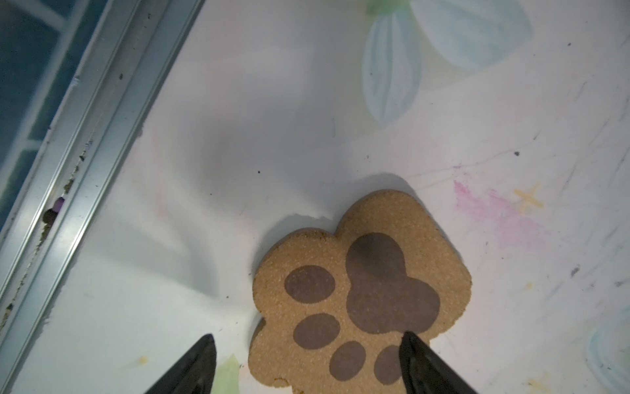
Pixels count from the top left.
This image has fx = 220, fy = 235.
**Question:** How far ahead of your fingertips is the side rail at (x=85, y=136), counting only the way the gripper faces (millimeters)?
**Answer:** 32 millimeters or so.

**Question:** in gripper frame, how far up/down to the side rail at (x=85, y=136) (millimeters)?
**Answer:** Shift 72 millimeters up.

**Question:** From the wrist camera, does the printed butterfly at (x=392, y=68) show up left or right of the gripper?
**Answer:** Looks like right.

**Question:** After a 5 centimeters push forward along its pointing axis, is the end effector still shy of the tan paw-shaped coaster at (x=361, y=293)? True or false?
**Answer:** false

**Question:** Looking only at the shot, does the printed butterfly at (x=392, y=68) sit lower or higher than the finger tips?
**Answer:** The printed butterfly at (x=392, y=68) is higher in the shot.

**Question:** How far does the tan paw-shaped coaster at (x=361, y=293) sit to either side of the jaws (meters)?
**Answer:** Approximately 0.029 meters right.

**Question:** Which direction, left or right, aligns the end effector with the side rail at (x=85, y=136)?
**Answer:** That's left.

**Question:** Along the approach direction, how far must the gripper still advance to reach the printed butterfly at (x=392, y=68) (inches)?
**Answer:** About 2.2 inches, forward only.

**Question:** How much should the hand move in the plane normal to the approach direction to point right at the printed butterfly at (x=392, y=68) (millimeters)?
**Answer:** You'd move 39 millimeters right and 96 millimeters up.

